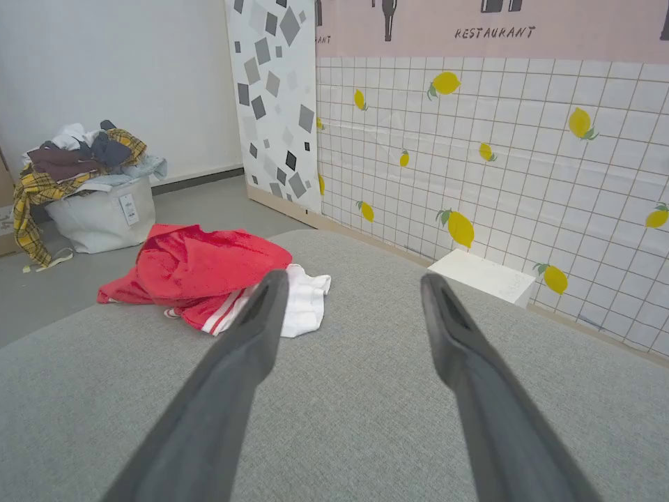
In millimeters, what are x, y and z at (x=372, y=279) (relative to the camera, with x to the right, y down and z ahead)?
(48, 36, 433)

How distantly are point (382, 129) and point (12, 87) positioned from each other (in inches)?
58.05

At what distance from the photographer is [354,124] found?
1082 mm

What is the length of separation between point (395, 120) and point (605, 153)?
1.681ft

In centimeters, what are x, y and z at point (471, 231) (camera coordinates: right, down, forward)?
(37.0, -5.3, 91.9)

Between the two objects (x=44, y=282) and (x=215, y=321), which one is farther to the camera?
(x=44, y=282)

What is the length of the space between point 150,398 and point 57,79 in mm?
1718

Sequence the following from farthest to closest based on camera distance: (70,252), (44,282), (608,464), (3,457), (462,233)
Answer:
1. (70,252)
2. (44,282)
3. (462,233)
4. (3,457)
5. (608,464)

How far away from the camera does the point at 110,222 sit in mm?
1257

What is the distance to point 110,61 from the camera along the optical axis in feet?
4.898

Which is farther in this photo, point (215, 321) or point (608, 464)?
point (215, 321)

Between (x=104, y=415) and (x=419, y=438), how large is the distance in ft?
0.797

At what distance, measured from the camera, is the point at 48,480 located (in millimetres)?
227

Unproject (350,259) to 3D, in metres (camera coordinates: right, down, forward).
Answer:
(0.022, 0.013, 0.482)

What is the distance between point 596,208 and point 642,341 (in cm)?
31.0

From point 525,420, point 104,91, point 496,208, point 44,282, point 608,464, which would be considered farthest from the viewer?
point 104,91

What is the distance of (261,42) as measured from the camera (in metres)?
1.250

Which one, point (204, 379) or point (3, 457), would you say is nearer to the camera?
point (204, 379)

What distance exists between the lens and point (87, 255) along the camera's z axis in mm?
1310

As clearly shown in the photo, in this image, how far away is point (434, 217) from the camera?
3.242 ft

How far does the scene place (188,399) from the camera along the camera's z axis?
0.064m

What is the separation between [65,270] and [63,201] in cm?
24.5

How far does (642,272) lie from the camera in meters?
0.671
